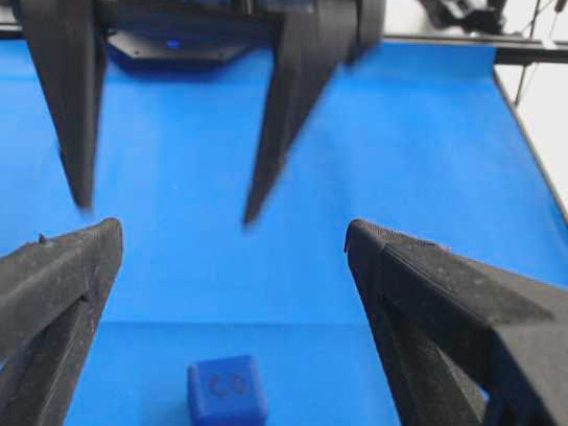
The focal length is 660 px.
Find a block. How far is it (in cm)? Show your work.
Pixel: (228, 394)
Endpoints: (188, 395), (262, 395)
Apparent size = 262 - 188 = 74 px
Actual size: about 3.9 cm
Depth = focal length * actual size / apparent size = 660 * 3.9 / 74 = 34.8 cm
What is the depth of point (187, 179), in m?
0.539
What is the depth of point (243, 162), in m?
0.557
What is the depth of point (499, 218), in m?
0.530
